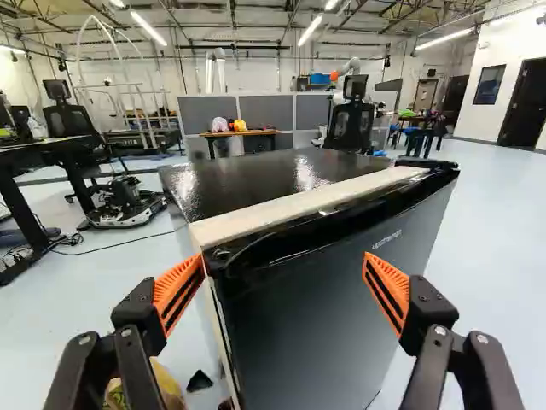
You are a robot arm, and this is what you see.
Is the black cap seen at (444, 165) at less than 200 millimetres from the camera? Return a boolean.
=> false
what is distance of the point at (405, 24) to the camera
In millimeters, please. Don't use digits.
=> five thousand nine hundred eighty-one millimetres
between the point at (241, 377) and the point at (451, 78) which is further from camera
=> the point at (451, 78)
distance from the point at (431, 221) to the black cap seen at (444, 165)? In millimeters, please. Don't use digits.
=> one hundred five millimetres
